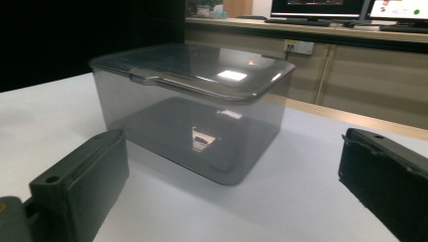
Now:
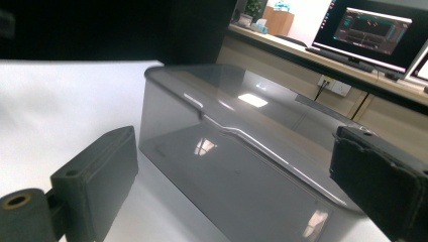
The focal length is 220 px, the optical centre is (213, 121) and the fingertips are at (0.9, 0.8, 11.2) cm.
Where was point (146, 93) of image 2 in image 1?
[95, 79]
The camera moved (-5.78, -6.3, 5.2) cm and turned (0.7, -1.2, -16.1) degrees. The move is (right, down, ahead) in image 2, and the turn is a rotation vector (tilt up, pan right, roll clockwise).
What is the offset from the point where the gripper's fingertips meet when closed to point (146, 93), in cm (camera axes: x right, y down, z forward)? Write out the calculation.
Same point in image 1: (95, 79)
Lens distortion: small
Without the rotation = (95, 79) rotated by (-0.7, 1.2, 16.1) degrees = (117, 52)
Shift in y = 52 - 93 = -41 px
Pixels from centre = 52 - 121 = -69 px
Depth = (focal length × move down - pixels from centre × move ahead) / shift = (220 × (-6.3) - (-69) × 5.2) / (-41) = (-1386 - (-358.8)) / (-41) = -1027.2 / (-41) = 25.1 cm
Right of the camera = (x - centre x) × depth / focal length = (146 - 213) × 25.1 / 220 = -7.6 cm
Down from the camera = (y - centre y) × depth / focal length = (93 - 121) × 25.1 / 220 = -3.2 cm
From the fingertips = (right, down, depth) - fingertips = (-7.6, -3.2, 25.1) - (0.9, 0.8, 11.2) = (-8.5, -4.0, 13.9) cm
Would the fingertips close on that exact spot? no
